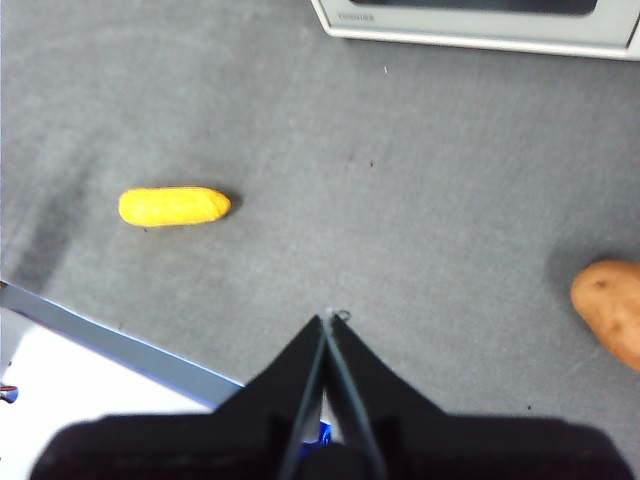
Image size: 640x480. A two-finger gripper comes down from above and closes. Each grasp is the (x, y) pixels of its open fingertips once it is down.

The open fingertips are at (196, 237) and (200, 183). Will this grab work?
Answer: Yes

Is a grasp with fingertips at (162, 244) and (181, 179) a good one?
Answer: Yes

